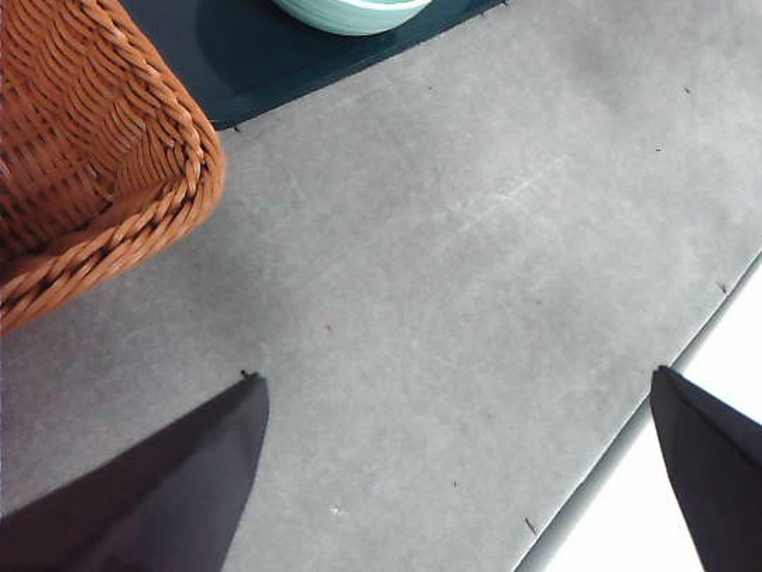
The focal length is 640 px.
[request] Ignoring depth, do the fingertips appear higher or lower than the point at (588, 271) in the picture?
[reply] lower
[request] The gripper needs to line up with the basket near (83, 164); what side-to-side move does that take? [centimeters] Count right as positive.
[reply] -16.3
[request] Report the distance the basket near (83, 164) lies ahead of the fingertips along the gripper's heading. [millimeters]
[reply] 164
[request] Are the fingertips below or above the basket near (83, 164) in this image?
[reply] below
